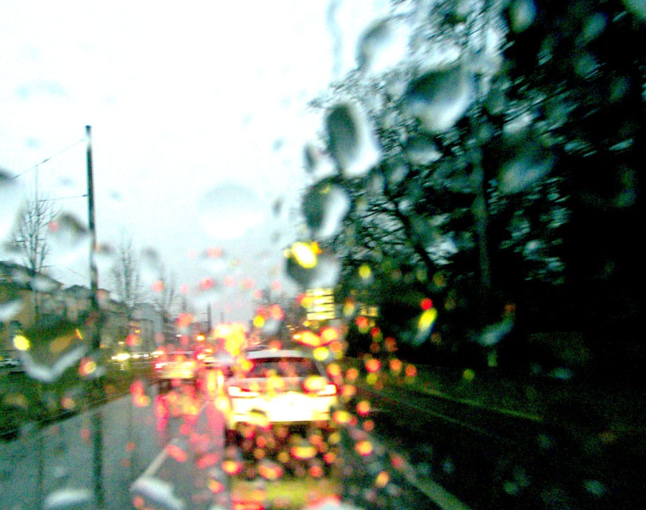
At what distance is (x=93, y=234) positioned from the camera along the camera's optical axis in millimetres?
17339

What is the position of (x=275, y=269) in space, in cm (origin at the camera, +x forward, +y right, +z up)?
(3503, -364, -103)

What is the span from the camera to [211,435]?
21.7 feet

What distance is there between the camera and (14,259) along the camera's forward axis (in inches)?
463

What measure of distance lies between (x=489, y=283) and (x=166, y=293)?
82.5 feet

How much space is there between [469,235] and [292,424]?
30.3 feet

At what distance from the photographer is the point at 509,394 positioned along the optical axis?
9331 mm

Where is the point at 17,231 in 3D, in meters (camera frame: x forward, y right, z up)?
(12.17, -8.37, 0.74)

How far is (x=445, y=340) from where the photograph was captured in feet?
54.0

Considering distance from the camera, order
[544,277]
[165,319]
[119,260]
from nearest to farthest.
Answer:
[544,277]
[119,260]
[165,319]

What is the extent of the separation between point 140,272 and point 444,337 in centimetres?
1443

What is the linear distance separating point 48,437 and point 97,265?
10928mm

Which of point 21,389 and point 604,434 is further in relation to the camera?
point 21,389

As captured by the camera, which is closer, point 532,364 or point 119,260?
point 532,364

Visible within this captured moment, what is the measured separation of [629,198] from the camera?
7442 mm

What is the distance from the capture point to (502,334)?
519 inches

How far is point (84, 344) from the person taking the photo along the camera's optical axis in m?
48.9

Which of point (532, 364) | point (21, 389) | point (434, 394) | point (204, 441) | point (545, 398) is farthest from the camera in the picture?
point (21, 389)

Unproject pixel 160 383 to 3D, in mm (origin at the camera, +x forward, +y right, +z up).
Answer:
(17732, -6405, -4925)

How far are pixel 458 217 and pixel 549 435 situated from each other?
296 inches

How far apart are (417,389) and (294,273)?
21.8 meters

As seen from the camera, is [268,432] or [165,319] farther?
[165,319]

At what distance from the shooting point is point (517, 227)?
13.0 m
